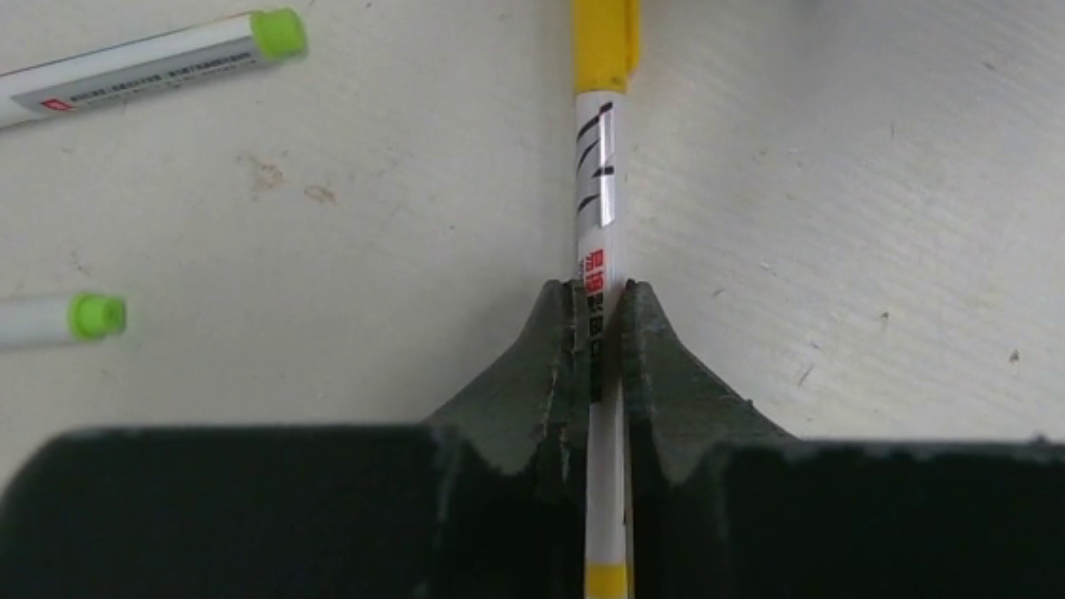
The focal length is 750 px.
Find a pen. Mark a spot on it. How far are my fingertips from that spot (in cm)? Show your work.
Where the fingertips would meet: at (609, 301), depth ~ 14.9 cm
Pen: at (263, 37), depth ~ 15.2 cm
Ahead = object depth - fingertip depth = 15.2 - 14.9 = 0.3 cm
Right of the fingertips ~ -7.1 cm
Down from the fingertips ~ -5.4 cm
Straight-line distance = sqrt(ahead**2 + right**2 + down**2) = sqrt(0.3**2 + (-7.1)**2 + (-5.4)**2) = 8.9 cm
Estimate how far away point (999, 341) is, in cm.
15.8
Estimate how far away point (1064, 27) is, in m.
0.166
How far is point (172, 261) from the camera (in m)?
0.156
